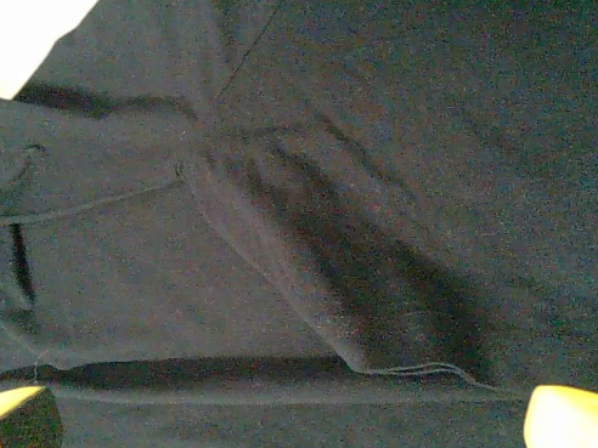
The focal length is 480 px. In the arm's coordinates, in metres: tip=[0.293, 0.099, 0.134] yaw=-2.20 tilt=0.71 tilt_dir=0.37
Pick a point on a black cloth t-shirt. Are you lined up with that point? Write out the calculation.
Black cloth t-shirt: at (329, 194)
Spot straight below the gripper: (468, 296)
Gap right in the image ≈ -0.062 m
Gap up in the image ≈ 0.040 m
Image right, in the arm's axes = (cos(yaw), sin(yaw)) = (cos(-2.20), sin(-2.20)) = (-0.589, -0.808)
Image up, in the arm's axes = (-sin(yaw), cos(yaw)) = (0.808, -0.589)
Move = gap right × image right + gap up × image up = -0.062 × (-0.589, -0.808) + 0.040 × (0.808, -0.589) = (0.069, 0.027) m
Target = tip + move = (0.293, 0.099) + (0.069, 0.027) = (0.362, 0.126) m
Length of the move = √(0.069² + 0.027²) = 0.074 m
Lined up (within 0.02 m)? 0.074 ≥ 0.02, so no
